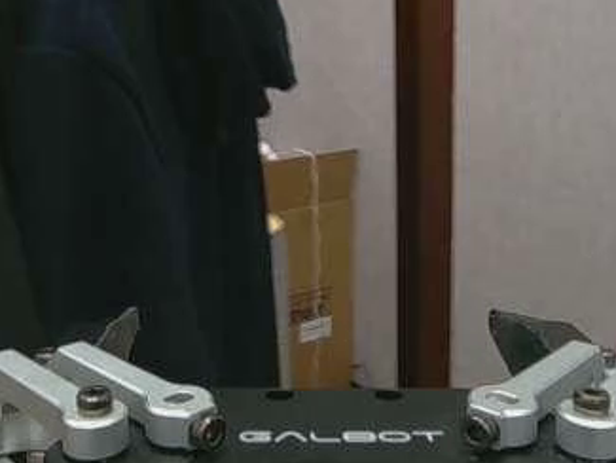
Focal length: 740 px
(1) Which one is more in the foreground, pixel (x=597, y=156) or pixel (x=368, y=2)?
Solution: pixel (x=597, y=156)
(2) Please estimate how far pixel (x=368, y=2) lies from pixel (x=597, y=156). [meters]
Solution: 0.57 m
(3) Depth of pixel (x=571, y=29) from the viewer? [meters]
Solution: 1.23 m
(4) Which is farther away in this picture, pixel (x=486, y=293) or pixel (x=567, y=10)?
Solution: pixel (x=486, y=293)
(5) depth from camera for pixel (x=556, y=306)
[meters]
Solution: 1.37 m
